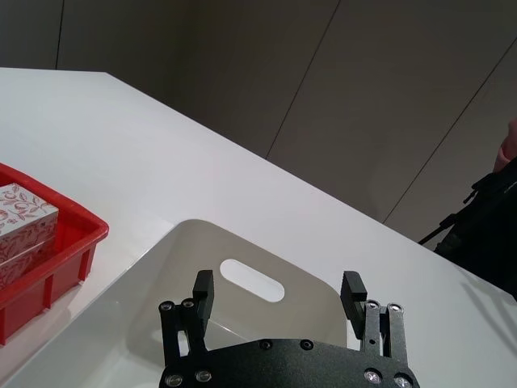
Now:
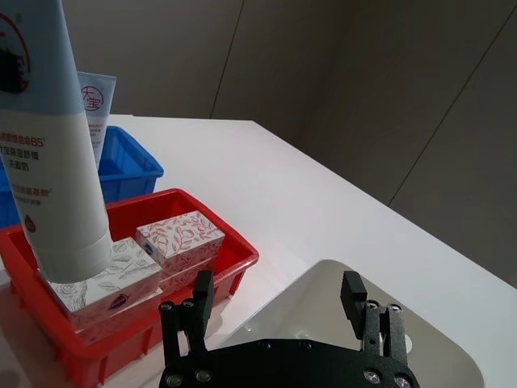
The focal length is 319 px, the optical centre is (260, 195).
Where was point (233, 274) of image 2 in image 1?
[75, 256]
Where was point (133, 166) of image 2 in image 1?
out of view
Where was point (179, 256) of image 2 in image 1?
out of view
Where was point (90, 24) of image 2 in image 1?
out of view
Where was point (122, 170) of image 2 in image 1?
out of view
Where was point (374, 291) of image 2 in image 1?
[241, 244]
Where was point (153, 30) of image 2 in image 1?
out of view
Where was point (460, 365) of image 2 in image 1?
[325, 297]
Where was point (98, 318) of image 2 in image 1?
out of view
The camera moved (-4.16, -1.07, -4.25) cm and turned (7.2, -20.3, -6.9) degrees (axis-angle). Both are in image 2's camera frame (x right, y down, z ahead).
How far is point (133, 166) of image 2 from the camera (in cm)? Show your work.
Same point in image 1: out of view, so can't triangulate
Depth ≈ 57.5 cm
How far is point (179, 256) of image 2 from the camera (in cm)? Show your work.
Same point in image 1: out of view, so can't triangulate
Depth ≈ 37.5 cm
